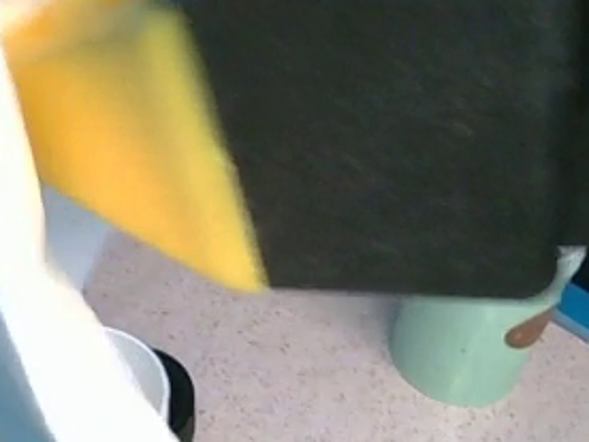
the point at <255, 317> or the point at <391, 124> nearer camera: the point at <391, 124>
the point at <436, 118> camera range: 8.3 cm
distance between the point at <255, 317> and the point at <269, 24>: 65.4 cm
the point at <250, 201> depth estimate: 8.6 cm
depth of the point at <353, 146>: 8.4 cm
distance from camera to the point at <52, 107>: 8.6 cm
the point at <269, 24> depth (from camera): 7.5 cm
